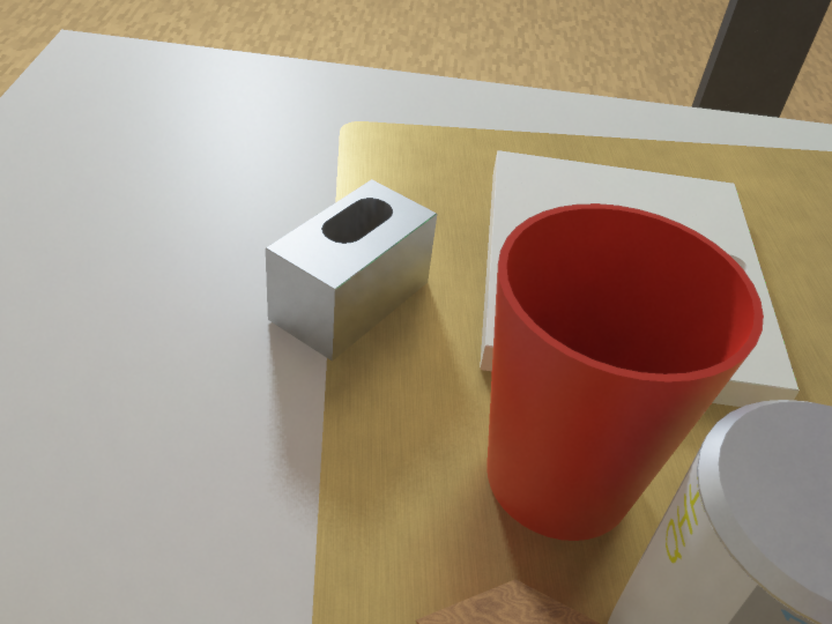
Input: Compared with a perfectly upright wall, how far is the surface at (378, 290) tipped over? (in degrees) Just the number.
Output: 0
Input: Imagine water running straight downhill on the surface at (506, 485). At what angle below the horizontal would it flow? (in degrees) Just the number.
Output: 83
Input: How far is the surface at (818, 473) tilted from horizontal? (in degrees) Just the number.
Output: 0
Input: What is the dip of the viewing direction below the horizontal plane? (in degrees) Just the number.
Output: 43
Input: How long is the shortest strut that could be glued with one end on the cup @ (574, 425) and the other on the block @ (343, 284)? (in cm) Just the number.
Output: 7.7
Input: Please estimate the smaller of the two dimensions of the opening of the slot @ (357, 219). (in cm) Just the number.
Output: 2.0
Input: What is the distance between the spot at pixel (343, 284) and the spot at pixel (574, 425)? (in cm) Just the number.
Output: 13.1
